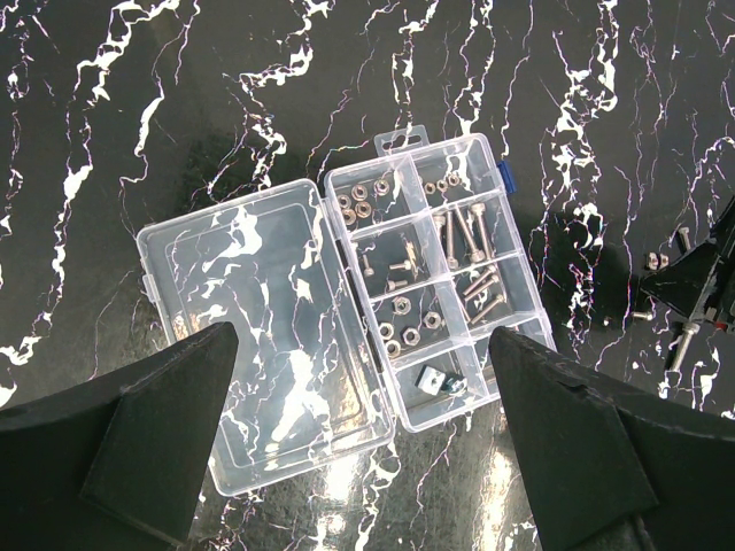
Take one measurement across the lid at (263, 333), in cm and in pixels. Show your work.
Real span ≈ 21.1 cm
Edge pixels: (220, 205), (308, 468)
Span in the image = √((308 − 220)² + (468 − 205)²) = 277 px
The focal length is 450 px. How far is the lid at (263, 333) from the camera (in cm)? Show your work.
Distance = focal length × real span ÷ span in the image = 450 × 21.1 ÷ 277 = 34.3 cm
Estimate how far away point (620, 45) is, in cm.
42.8
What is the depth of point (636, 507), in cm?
7.1
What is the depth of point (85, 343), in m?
0.316
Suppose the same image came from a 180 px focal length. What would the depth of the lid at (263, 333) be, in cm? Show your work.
Distance = focal length × real span ÷ span in the image = 180 × 21.1 ÷ 277 = 13.7 cm
